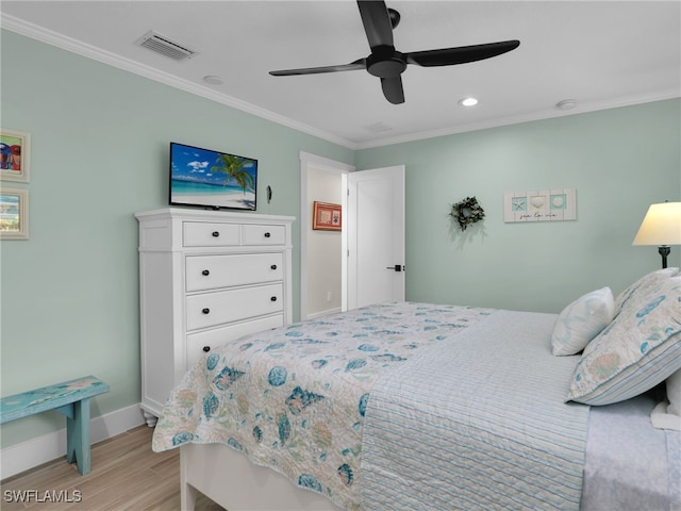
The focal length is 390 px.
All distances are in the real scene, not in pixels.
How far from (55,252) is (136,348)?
2.75ft

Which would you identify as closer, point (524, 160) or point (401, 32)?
point (401, 32)

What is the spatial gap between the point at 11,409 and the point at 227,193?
6.39 feet

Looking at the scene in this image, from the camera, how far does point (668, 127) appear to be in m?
3.21

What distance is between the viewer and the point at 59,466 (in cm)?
223

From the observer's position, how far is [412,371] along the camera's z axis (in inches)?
52.6

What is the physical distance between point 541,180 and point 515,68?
132cm

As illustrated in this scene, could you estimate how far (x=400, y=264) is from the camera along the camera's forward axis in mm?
4277

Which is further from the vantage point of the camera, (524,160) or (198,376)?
(524,160)

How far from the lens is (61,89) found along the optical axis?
236 cm

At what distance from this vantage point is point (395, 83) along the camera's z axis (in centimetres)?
220

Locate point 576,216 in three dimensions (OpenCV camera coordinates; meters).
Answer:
(2.18, -0.36, 3.56)

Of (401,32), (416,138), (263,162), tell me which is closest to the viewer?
(401,32)

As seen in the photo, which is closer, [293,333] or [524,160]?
[293,333]

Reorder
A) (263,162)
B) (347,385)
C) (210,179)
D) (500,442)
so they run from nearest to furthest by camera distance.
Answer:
(500,442) < (347,385) < (210,179) < (263,162)

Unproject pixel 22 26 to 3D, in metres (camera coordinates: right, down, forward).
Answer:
(-1.80, -1.30, 2.18)

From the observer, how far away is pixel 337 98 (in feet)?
11.0

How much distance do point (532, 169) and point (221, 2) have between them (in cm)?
309

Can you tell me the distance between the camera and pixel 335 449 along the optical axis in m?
1.26

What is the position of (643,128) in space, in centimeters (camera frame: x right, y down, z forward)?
(259, -109, 330)

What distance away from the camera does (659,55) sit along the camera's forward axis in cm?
261

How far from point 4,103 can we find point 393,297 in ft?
11.7

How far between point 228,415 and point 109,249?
5.39 ft
